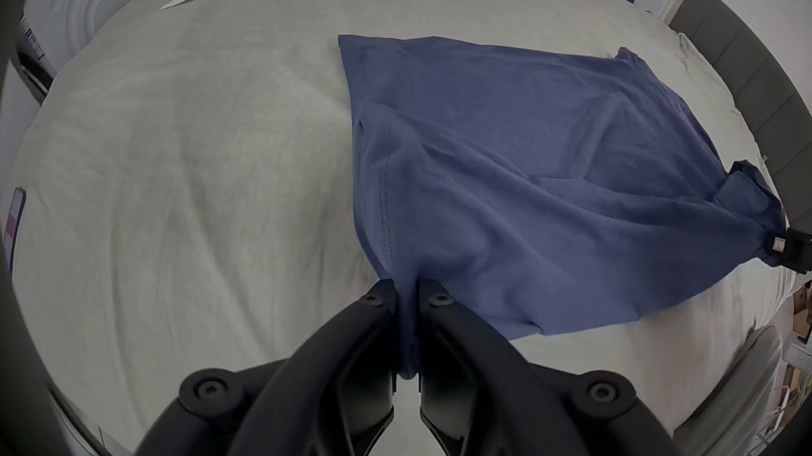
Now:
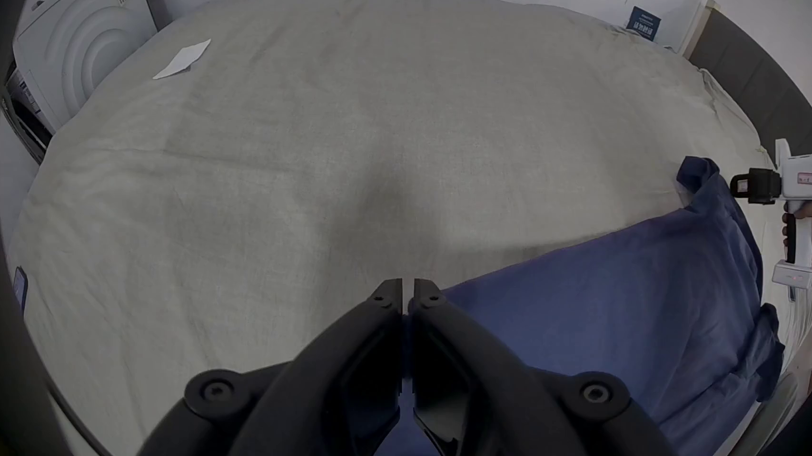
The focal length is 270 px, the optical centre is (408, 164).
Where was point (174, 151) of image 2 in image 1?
[184, 50]
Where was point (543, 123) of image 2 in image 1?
[499, 32]
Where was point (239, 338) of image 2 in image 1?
[226, 163]
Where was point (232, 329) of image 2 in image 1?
[221, 158]
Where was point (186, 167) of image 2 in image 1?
[195, 58]
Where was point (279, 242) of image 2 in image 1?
[270, 93]
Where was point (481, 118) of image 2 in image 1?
[443, 23]
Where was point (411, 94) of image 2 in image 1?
[386, 6]
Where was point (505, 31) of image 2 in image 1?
out of view
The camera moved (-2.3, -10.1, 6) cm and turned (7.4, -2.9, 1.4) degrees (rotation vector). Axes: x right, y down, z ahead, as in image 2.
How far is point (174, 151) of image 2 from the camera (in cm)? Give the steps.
Same point in image 1: (184, 50)
Lens distortion: too large to triangulate
Depth ≈ 24.7 cm
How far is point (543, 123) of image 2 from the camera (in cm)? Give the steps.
Same point in image 1: (499, 32)
Lens distortion: too large to triangulate
Depth ≈ 31.6 cm
